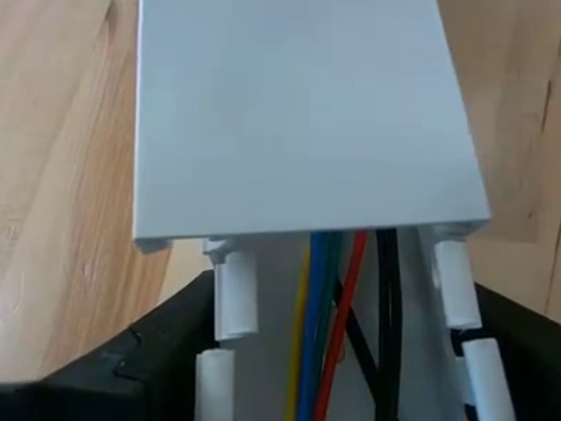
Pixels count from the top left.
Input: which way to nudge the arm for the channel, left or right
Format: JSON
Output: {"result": "left"}
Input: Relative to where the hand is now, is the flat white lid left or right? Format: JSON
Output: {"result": "left"}
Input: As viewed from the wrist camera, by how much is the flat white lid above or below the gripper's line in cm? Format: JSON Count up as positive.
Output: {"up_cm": 4.7}
